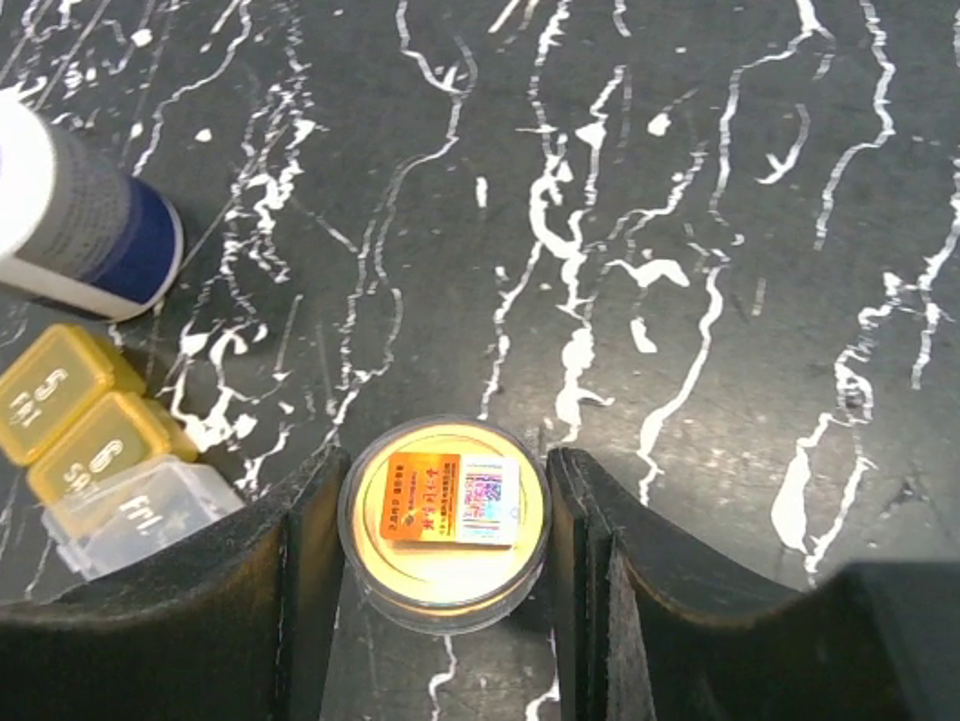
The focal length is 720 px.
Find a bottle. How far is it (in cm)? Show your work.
Pixel: (13, 206)
Edges: (5, 283), (55, 128)
Size in pixels = sqrt((55 - 5)^2 + (283 - 128)^2) = 163 px
Physical size ≈ 4.3 cm
Depth = focal length * physical size / size in pixels = 720 * 4.3 / 163 = 19.0 cm
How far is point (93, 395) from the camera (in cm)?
21.4
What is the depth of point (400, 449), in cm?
13.7
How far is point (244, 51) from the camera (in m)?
0.25
